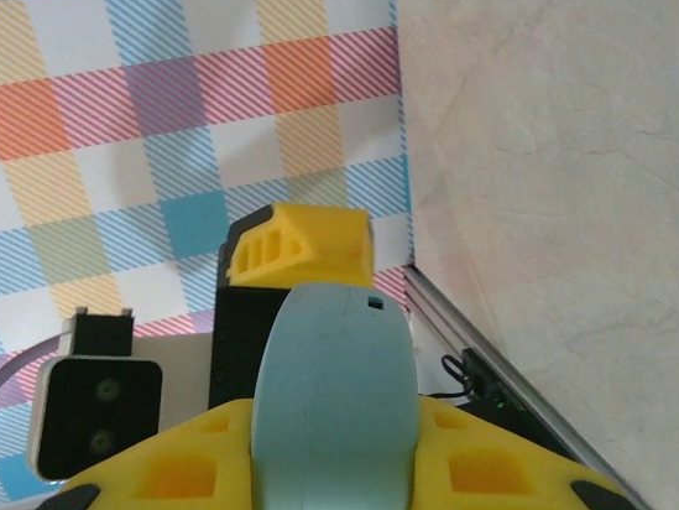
Tell me which of pixel <651, 376> and pixel <450, 343> sits nearer to the lens. Answer: Pixel <651, 376>
distance pixel <196, 448> and pixel <450, 343>
In cm, please. Answer: 59.9 centimetres
Quick one: depth of pixel <196, 448>? In cm, please. Answer: 7.2 centimetres
Looking at this photo, would you say pixel <673, 135> is nearer to the camera than pixel <126, 131>? Answer: Yes
